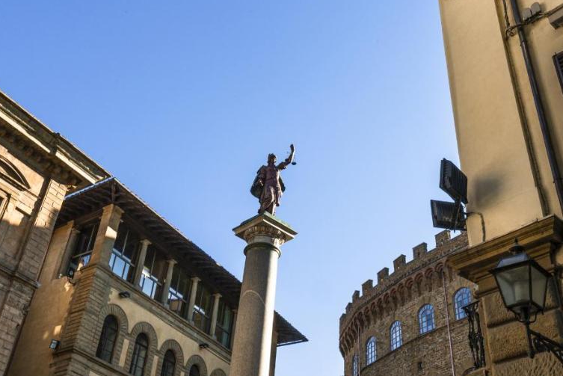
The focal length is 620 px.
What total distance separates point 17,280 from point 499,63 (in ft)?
46.2

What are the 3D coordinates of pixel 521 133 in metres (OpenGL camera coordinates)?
(2.67, 0.61, -6.73)

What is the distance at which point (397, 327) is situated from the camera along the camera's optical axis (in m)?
38.2

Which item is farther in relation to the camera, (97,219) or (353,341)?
(353,341)

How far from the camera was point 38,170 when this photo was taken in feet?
62.2

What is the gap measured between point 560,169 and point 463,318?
1133 inches

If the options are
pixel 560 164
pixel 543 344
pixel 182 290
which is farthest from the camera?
pixel 182 290

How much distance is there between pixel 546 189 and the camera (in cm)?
624

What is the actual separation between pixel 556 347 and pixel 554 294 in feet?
2.53

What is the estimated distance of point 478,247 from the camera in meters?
6.30

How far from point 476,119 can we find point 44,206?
48.0 ft

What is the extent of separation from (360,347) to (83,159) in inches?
1077

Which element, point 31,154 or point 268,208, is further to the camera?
point 31,154

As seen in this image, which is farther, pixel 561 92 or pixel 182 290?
pixel 182 290

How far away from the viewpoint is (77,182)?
1997 centimetres

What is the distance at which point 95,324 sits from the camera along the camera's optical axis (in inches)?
763

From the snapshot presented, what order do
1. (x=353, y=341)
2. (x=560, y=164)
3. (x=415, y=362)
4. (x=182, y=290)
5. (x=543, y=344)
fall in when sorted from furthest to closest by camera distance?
(x=353, y=341) > (x=415, y=362) > (x=182, y=290) > (x=560, y=164) > (x=543, y=344)

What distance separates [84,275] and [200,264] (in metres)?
5.40

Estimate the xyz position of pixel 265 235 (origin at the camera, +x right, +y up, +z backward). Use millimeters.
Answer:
(-288, -908, -12039)

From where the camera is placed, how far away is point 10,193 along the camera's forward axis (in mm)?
17717

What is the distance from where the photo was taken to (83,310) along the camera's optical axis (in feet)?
62.9

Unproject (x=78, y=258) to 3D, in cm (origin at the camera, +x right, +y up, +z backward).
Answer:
(-686, -238, -2161)

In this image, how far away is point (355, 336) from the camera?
43.4m
